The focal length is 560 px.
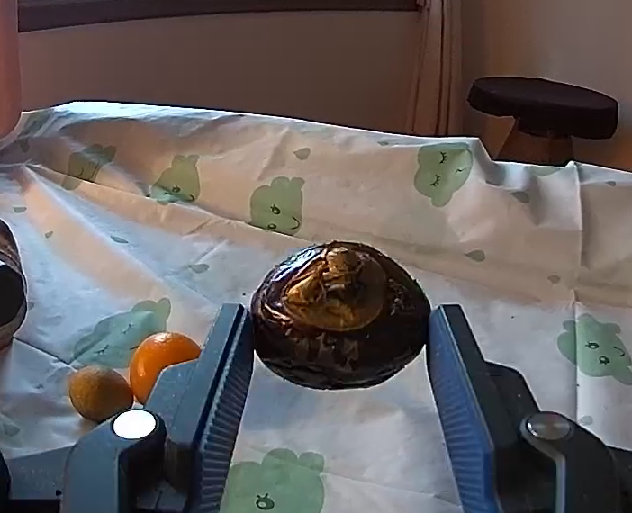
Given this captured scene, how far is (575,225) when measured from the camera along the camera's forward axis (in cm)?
34.3

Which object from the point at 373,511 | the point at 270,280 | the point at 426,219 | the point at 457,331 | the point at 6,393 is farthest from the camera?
the point at 426,219

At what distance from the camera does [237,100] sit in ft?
5.41

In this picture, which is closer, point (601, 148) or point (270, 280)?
point (270, 280)

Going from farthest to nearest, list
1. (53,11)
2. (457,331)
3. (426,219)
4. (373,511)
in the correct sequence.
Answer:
(53,11) > (426,219) > (373,511) > (457,331)

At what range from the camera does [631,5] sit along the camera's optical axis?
186.8 centimetres

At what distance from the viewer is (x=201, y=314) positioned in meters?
0.30

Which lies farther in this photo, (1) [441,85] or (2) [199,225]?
(1) [441,85]

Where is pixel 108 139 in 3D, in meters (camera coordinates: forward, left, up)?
(0.473, 0.191, 0.103)

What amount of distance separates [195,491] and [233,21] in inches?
64.59

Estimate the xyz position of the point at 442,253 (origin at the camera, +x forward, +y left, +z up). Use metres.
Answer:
(0.364, -0.084, 0.001)

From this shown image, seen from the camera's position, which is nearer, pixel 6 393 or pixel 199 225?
pixel 6 393

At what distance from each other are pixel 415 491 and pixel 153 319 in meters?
0.17

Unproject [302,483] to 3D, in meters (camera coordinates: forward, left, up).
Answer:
(0.207, 0.006, -0.091)

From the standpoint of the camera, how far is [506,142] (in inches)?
79.97

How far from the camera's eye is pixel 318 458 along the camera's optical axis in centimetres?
22.0

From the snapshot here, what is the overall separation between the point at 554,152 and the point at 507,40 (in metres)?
0.71

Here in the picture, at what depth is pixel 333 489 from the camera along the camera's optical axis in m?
0.20

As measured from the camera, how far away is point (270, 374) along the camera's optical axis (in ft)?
0.87

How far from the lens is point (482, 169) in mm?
384

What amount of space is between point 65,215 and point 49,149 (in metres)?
0.12

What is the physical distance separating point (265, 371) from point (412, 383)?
0.07m

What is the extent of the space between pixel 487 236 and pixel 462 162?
0.07 meters
